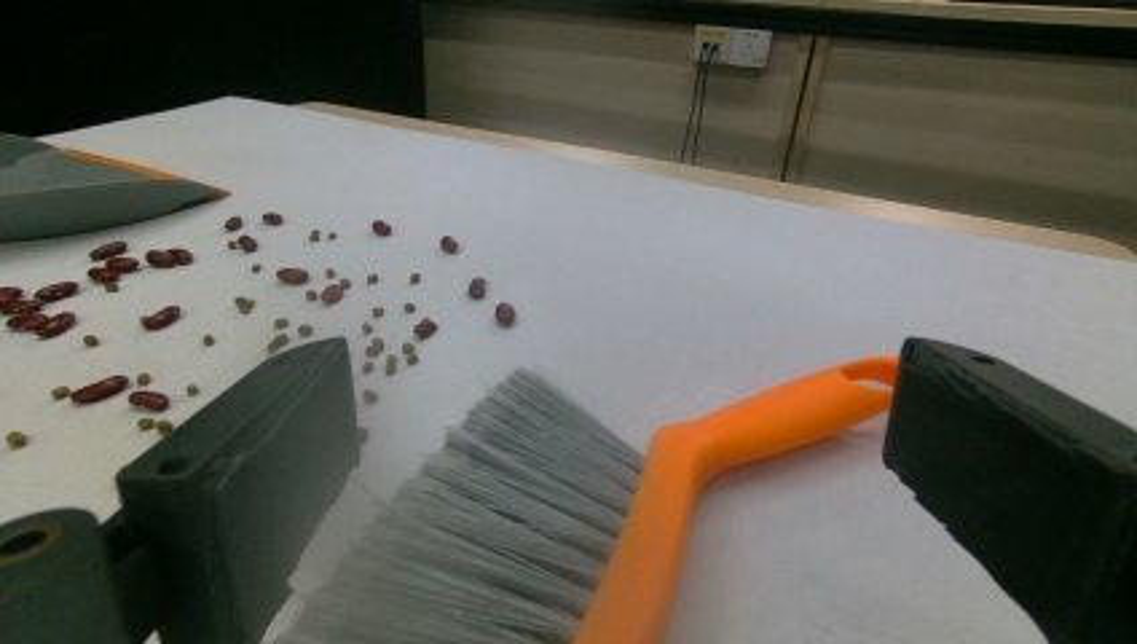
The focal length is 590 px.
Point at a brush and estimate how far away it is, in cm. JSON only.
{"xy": [518, 548], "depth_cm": 14.0}
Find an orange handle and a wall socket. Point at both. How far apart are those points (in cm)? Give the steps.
Orange handle: pixel (816, 406), depth ≈ 19.5 cm
Wall socket: pixel (744, 44), depth ≈ 130.4 cm
Difference in the image plane ≈ 72.2 cm
Depth difference = 130.4 - 19.5 = 110.9 cm
Distance = √(difference in the image plane² + depth difference²) = √(72.2² + 110.9²) = 132.3 cm
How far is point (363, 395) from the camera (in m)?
0.215
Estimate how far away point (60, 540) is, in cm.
4.8
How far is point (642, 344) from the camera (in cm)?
24.8
